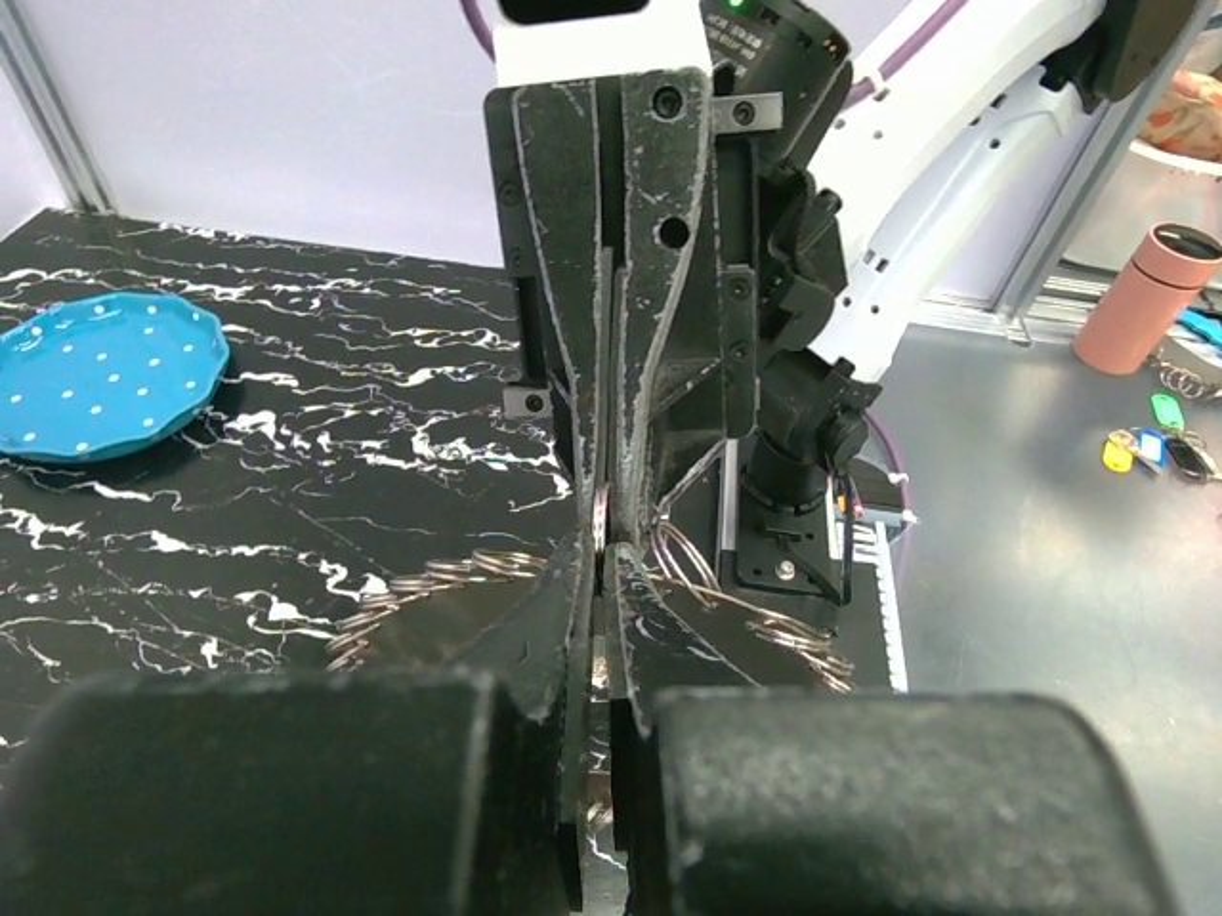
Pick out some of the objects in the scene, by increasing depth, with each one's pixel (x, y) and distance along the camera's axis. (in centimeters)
- blue polka dot plate: [121, 373]; 62.4 cm
- pink tumbler: [1171, 268]; 65.3 cm
- bunch of keys: [1123, 449]; 66.2 cm

